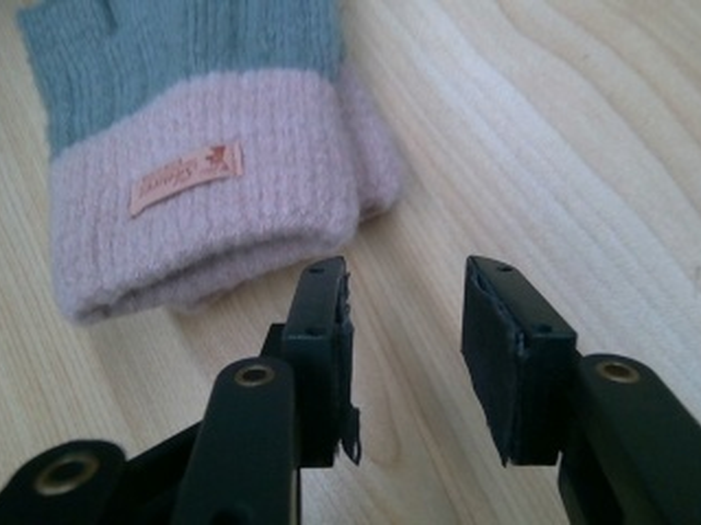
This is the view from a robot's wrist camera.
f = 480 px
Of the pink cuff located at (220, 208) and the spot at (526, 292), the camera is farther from the pink cuff located at (220, 208).
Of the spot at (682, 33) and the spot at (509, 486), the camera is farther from the spot at (682, 33).
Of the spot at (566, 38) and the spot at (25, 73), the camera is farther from the spot at (25, 73).
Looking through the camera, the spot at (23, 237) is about 165 millimetres away.
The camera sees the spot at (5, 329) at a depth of 159 millimetres.
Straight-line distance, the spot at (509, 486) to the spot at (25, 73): 219 millimetres.
